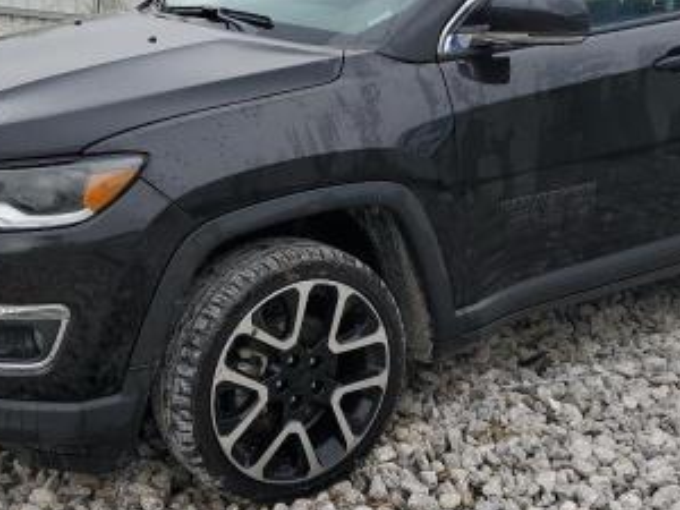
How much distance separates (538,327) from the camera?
14.5 feet

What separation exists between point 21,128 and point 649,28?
2.03 m

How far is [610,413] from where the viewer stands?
381cm

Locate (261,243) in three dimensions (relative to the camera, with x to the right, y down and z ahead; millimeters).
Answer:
(-206, -31, 3024)

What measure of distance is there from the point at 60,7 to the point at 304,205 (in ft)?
43.5

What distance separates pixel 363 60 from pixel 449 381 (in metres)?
1.32

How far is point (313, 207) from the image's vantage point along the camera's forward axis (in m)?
3.00

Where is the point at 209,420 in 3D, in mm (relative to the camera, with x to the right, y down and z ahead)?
(-334, 424, 2963)

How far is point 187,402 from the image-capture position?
292 cm

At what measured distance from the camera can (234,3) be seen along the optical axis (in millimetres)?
3783

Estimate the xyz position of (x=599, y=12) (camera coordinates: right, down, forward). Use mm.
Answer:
(823, -769, 3580)

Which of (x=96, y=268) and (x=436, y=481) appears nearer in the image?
(x=96, y=268)

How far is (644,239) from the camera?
378cm

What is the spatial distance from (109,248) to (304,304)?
56 centimetres

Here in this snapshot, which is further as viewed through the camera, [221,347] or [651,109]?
[651,109]

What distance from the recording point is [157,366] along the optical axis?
2916 millimetres

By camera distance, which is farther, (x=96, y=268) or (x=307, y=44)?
(x=307, y=44)

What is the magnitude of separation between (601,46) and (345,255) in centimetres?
111

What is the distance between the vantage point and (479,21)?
129 inches

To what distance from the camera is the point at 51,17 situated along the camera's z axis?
15.5 metres

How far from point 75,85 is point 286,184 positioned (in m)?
0.60
